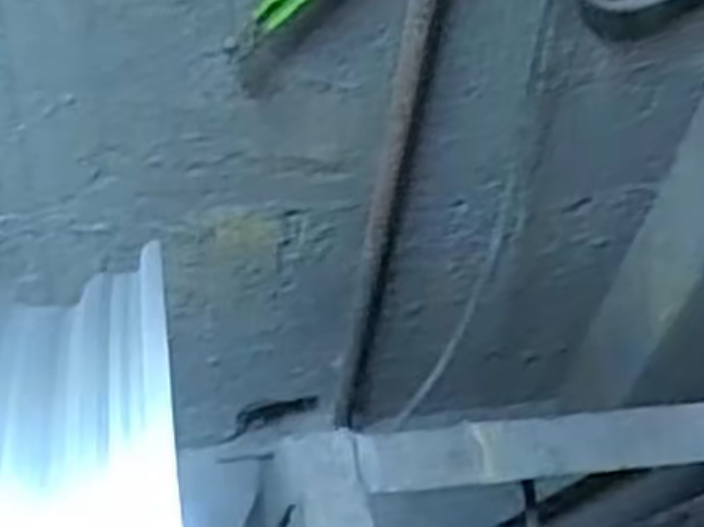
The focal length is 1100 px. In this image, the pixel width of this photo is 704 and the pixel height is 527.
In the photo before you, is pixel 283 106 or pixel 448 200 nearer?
pixel 283 106

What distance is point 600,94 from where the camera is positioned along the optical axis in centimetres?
98.4

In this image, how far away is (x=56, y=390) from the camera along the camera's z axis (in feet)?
1.57

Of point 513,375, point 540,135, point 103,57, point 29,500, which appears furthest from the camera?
point 513,375

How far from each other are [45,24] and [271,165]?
0.819 ft

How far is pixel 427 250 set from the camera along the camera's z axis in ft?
3.66

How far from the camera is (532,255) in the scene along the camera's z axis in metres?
1.15

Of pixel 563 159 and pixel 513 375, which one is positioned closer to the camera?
pixel 563 159

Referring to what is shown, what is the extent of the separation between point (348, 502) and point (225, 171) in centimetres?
36.6

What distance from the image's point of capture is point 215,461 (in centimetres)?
132.6

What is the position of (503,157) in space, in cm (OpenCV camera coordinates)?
(14.0, -9.8, 102.2)

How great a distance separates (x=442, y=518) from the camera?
4.165 feet

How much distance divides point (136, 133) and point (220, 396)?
1.335 feet

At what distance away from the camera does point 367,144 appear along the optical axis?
3.232ft

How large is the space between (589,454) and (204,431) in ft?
2.00

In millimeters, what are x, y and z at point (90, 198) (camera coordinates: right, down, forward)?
(-239, -59, 996)

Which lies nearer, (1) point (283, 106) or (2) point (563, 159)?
(1) point (283, 106)

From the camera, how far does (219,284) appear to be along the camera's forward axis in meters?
1.11

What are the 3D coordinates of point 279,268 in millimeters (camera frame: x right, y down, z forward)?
(-74, 5, 1110)

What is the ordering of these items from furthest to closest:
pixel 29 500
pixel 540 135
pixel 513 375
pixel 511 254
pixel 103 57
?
pixel 513 375 > pixel 511 254 > pixel 540 135 > pixel 103 57 > pixel 29 500

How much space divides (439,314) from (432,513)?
0.25 meters

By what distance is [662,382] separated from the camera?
1110 millimetres

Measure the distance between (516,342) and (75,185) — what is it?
1.785 ft
